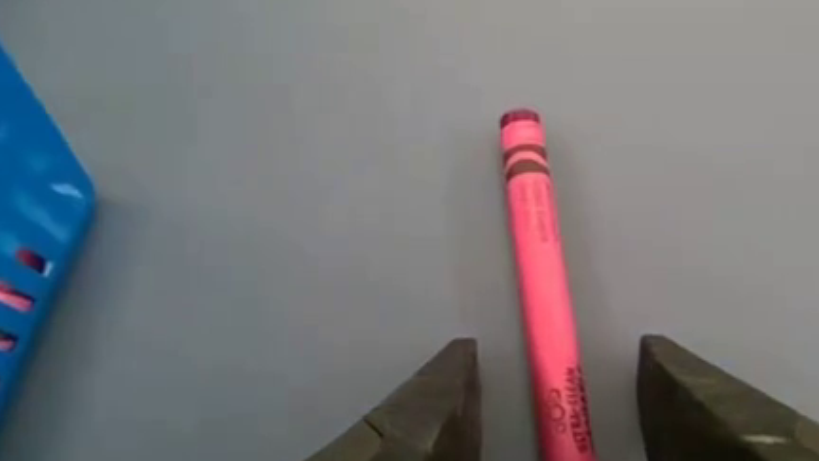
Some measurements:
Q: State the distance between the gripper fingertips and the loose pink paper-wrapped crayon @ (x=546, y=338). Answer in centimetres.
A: 1.1
